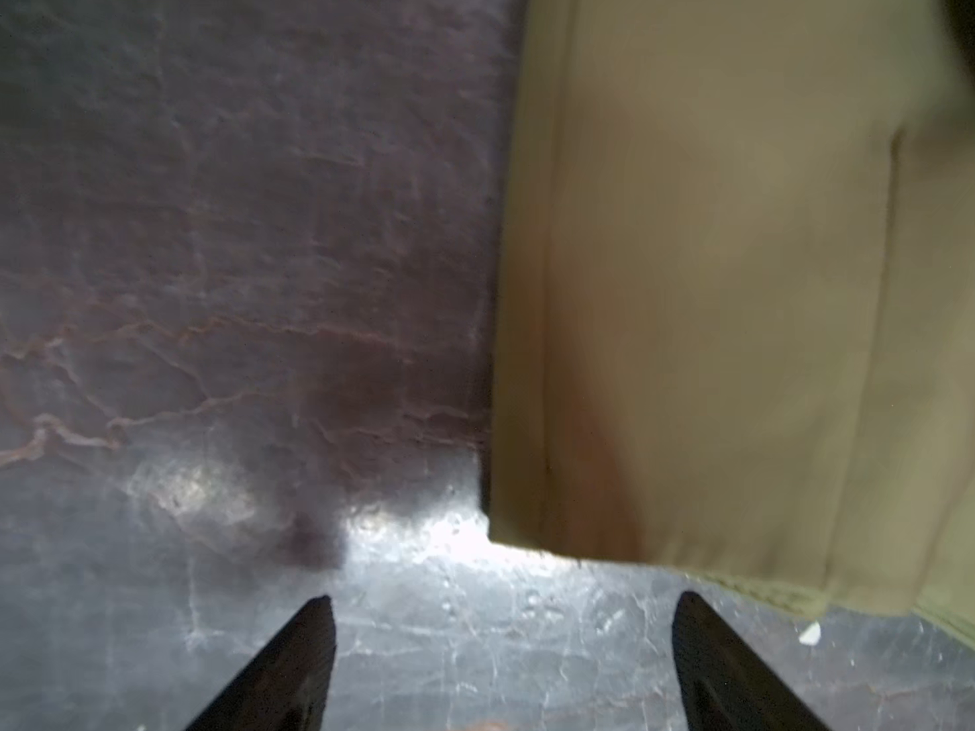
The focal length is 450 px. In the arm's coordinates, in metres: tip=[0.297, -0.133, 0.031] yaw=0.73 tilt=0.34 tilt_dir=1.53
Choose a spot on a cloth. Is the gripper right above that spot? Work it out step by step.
Cloth: pixel (815, 405)
Spot straight below the gripper: (477, 549)
Offset right in the image ≈ 0.082 m
Offset up in the image ≈ 0.036 m
Image right, in the arm's axes = (cos(yaw), sin(yaw)) = (cos(0.73), sin(0.73)) = (0.745, 0.667)
Image up, in the arm's axes = (-sin(yaw), cos(yaw)) = (-0.667, 0.745)
Move = offset right · image right + offset up · image up = 0.082 · (0.745, 0.667) + 0.036 · (-0.667, 0.745) = (0.037, 0.082) m
Target = tip + move = (0.297, -0.133) + (0.037, 0.082) = (0.334, -0.051) m
Length of the move = √(0.037² + 0.082²) = 0.090 m
Lined up (within 0.02 m)? 0.090 ≥ 0.02, so no
